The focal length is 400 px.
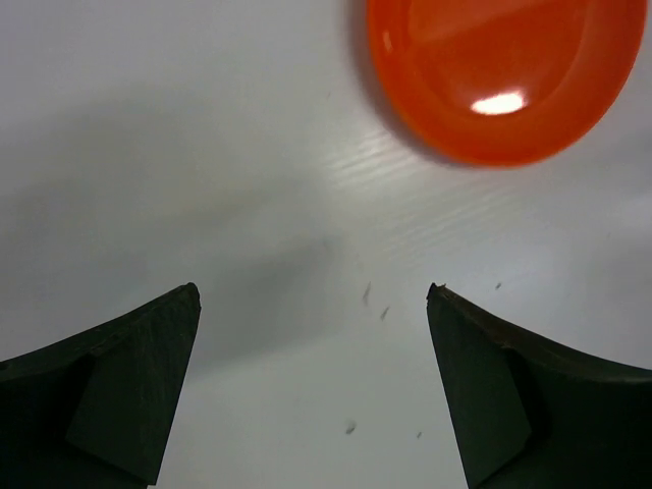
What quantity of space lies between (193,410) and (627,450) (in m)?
0.232

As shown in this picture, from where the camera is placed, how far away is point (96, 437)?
85 mm

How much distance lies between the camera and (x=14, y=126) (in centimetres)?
19.1

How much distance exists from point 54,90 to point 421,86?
0.598 feet

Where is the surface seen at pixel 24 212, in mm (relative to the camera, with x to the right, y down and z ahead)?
(-154, -17, 200)

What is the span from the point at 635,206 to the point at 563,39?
0.116 metres

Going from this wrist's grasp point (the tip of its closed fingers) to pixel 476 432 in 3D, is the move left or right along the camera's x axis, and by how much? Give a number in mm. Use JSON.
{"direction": "right", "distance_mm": 44}

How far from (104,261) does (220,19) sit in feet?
0.451

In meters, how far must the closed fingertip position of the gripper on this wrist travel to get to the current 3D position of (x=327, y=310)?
0.090

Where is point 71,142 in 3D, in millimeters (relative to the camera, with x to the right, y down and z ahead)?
(-128, -51, 196)

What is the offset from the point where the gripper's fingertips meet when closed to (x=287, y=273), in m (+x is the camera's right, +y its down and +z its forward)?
(-0.017, -0.002, 0.079)

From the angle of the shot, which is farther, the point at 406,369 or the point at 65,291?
the point at 406,369

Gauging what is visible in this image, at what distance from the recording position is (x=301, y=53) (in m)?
0.203

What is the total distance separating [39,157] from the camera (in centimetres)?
19.5

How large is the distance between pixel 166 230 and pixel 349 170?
10.4 cm

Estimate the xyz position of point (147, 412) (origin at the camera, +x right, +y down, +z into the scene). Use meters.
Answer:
(-0.050, 0.045, 0.108)

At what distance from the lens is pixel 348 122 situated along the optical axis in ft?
0.704

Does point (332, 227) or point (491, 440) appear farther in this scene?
point (332, 227)

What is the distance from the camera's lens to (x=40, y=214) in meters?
0.201

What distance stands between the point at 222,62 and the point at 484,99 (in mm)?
141

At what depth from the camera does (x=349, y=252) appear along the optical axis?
0.231 m

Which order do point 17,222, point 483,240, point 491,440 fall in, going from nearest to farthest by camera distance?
1. point 491,440
2. point 17,222
3. point 483,240

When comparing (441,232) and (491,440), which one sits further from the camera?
(441,232)

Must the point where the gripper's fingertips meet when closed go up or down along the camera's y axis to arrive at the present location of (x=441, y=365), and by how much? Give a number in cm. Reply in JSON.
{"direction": "down", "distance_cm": 2.2}

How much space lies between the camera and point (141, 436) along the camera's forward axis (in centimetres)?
10.5

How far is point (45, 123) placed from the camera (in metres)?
0.192

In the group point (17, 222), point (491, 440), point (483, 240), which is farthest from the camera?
point (483, 240)
